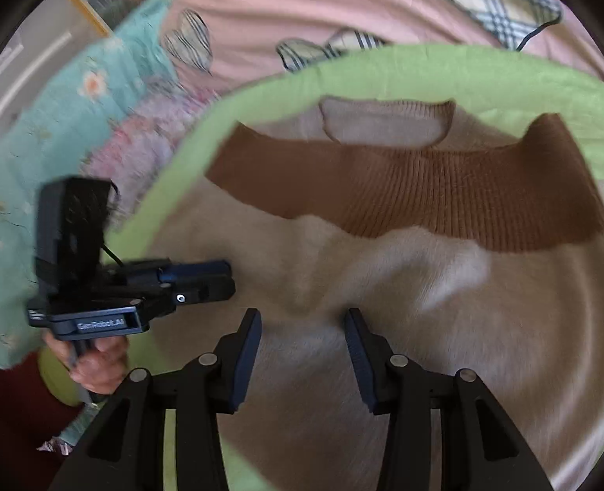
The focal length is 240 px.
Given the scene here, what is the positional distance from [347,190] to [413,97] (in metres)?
0.149

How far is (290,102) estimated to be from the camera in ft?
1.067

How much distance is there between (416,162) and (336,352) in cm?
15.1

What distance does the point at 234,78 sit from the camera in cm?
42.8

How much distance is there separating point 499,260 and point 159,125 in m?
0.716

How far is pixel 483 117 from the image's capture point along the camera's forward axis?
156mm

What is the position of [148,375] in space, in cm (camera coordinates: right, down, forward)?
(-5.2, 4.4, 6.1)

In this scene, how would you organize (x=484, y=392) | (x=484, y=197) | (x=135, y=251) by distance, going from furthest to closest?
1. (x=135, y=251)
2. (x=484, y=197)
3. (x=484, y=392)

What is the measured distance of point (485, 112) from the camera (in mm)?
156

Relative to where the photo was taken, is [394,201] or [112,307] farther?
[394,201]

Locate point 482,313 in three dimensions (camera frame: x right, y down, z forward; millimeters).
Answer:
(91, 33, 93)

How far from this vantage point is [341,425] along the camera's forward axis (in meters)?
0.095

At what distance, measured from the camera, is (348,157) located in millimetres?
203

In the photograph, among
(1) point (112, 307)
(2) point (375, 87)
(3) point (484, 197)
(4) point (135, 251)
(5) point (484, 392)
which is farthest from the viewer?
(4) point (135, 251)

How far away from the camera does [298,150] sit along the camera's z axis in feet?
0.792

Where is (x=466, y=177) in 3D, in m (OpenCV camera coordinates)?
(0.117, -0.050, 0.139)

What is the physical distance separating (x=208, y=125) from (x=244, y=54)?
0.599 feet

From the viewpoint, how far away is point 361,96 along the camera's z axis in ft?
0.813

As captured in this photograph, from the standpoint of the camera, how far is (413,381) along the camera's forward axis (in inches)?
2.44

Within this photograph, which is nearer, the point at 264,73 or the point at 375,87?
the point at 375,87

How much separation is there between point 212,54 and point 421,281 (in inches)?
23.00

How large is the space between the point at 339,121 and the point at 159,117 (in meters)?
0.554

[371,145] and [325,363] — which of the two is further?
[371,145]
